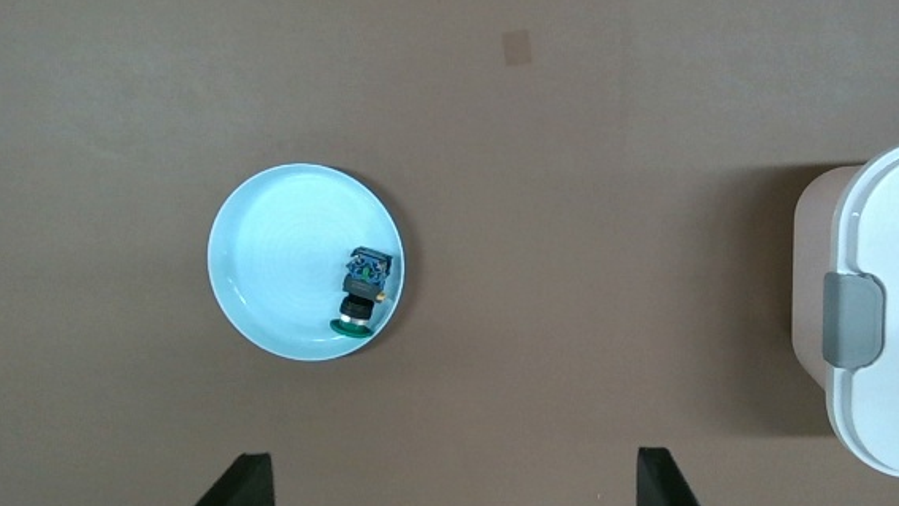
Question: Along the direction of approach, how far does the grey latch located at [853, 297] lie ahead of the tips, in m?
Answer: 0.246 meters along the approach axis.

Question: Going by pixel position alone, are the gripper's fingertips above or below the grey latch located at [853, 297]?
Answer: In the 2D image, the gripper's fingertips are below the grey latch located at [853, 297].

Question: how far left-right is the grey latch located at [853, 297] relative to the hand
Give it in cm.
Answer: Roughly 24.8 centimeters right for the grey latch located at [853, 297].

